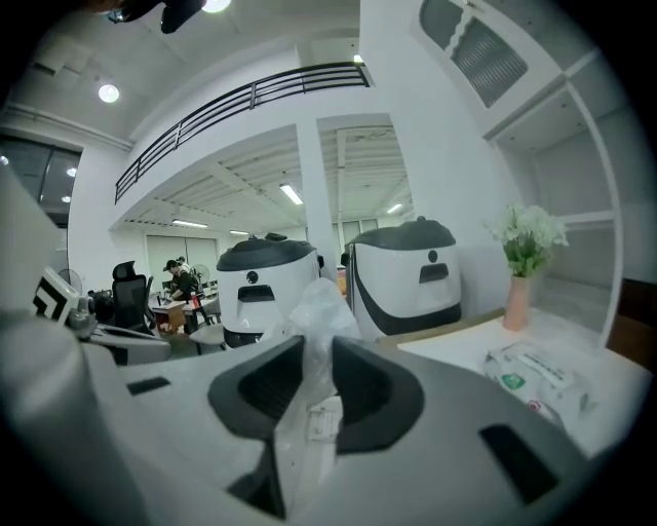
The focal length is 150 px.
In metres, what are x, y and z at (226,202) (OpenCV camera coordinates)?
(-2.128, -1.338, 3.002)

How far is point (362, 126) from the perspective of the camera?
1395 millimetres

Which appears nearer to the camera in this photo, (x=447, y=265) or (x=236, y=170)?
(x=447, y=265)

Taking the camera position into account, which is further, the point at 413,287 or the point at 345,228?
the point at 345,228

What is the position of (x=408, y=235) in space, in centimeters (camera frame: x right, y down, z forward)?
(36.3, -11.5, 60.1)

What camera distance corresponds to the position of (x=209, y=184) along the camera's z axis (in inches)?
85.26

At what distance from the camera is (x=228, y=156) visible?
1480mm

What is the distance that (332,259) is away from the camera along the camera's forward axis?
1303mm

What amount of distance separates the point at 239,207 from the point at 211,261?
2464 millimetres

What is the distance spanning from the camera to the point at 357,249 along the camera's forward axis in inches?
31.44

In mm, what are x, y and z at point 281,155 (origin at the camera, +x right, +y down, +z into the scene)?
(-607, -1618, 2023)

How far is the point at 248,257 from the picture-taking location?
2.021ft

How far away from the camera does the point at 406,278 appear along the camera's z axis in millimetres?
586

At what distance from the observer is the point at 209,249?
14.842 feet

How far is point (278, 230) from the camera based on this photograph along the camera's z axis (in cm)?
530.3

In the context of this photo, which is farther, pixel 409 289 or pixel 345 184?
pixel 345 184

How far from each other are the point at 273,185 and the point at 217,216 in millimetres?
1947

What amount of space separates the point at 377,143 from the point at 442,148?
1729 mm

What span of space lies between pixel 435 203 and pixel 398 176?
9.176 feet

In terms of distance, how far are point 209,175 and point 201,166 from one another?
530 millimetres

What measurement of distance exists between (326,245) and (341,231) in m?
4.217

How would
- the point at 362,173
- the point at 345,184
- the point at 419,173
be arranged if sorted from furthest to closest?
the point at 345,184 > the point at 362,173 > the point at 419,173

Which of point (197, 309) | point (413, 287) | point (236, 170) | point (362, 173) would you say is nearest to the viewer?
point (413, 287)
